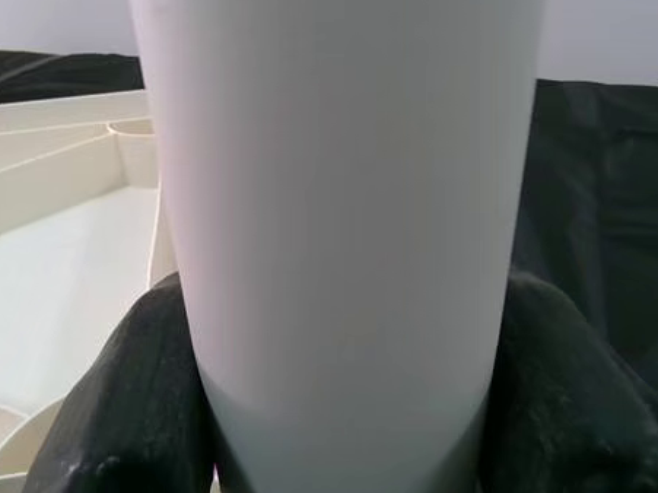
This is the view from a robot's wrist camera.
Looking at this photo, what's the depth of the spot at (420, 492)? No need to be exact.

0.07 m

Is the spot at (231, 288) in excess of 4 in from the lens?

No

